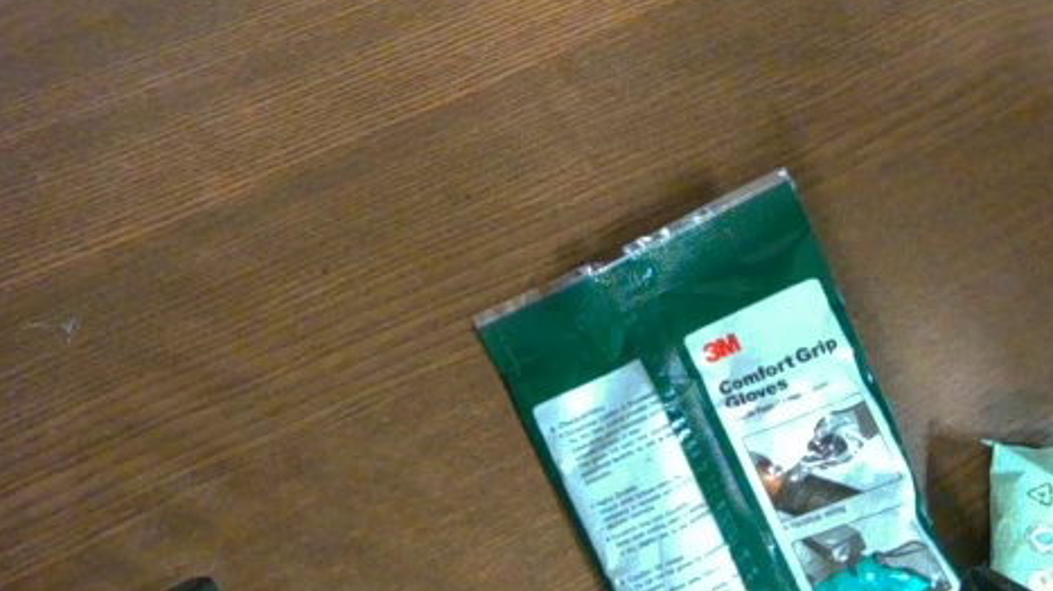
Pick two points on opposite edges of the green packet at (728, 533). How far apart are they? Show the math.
Real span ≈ 13.1 cm
Opposite edges: (612, 590), (901, 451)
Span in the image = √((901 - 612)² + (590 - 451)²) = 321 px
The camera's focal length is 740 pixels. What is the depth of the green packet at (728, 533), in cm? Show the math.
Depth = focal length · real span / span in the image = 740 · 13.1 / 321 = 30.2 cm
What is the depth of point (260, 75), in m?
0.309
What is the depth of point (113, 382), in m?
0.301
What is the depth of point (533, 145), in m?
0.318
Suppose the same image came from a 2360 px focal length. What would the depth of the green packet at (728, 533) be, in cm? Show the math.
Depth = focal length · real span / span in the image = 2360 · 13.1 / 321 = 96.3 cm
